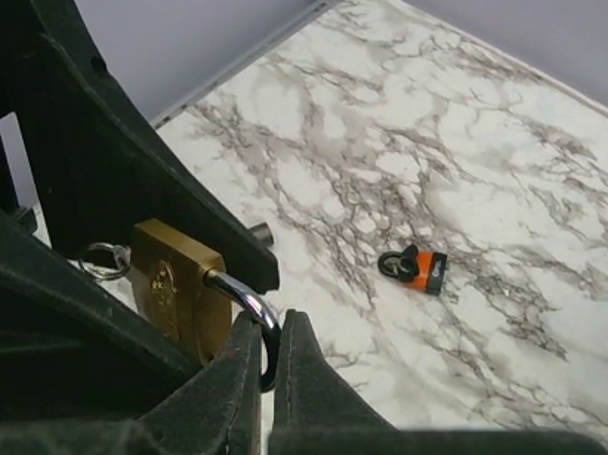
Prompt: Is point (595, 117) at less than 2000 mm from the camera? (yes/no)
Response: Yes.

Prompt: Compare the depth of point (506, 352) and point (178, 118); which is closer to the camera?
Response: Point (506, 352).

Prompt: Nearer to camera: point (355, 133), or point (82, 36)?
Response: Point (82, 36).

